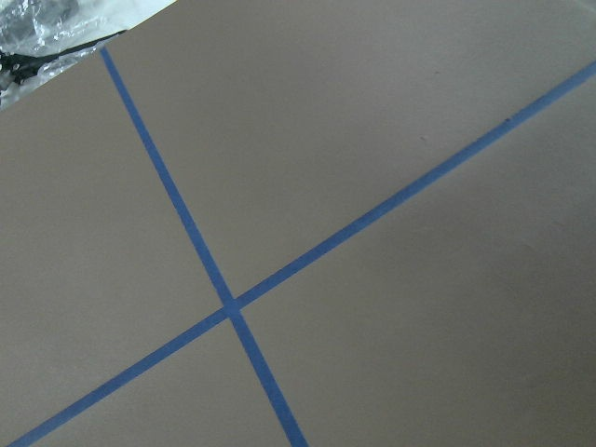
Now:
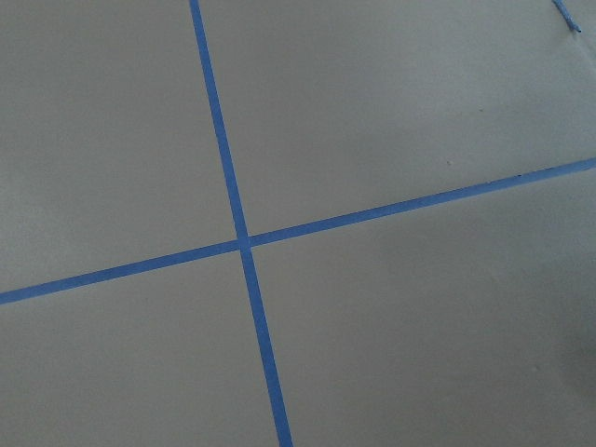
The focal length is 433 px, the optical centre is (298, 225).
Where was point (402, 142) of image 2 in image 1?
[366, 138]
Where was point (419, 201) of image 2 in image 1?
[405, 191]
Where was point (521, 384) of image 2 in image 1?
out of view
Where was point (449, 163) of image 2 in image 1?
[424, 139]
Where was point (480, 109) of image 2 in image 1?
[437, 71]
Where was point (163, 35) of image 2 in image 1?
[104, 135]
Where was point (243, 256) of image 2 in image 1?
[235, 323]
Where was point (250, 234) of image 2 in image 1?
[235, 296]
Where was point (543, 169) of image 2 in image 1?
[532, 102]
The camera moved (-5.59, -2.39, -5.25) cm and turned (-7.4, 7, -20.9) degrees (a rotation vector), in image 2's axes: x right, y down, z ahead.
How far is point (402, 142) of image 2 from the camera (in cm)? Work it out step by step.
Match in image 1: (366, 138)
Lens distortion: small
Without the rotation = (366, 138) rotated by (7.4, -7, 20.9) degrees = (352, 102)
Disparity in x = 352 − 402 = -50 px
Pixels from centre = 352 − 298 = 54 px
Depth = (focal length × move right − pixels from centre × move ahead) / disparity = (433 × (-5.59) − 54 × (-5.25)) / (-50) = (-2420.47 − (-283.5)) / (-50) = -2136.97 / (-50) = 42.7 cm
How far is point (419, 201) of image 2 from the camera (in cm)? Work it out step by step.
Match in image 1: (405, 191)
Lens distortion: small
Without the rotation = (405, 191) rotated by (7.4, -7, 20.9) degrees = (367, 167)
Disparity in x = 367 − 419 = -52 px
Pixels from centre = 367 − 298 = 69 px
Depth = (focal length × move right − pixels from centre × move ahead) / disparity = (433 × (-5.59) − 69 × (-5.25)) / (-52) = (-2420.47 − (-362.25)) / (-52) = -2058.22 / (-52) = 39.6 cm
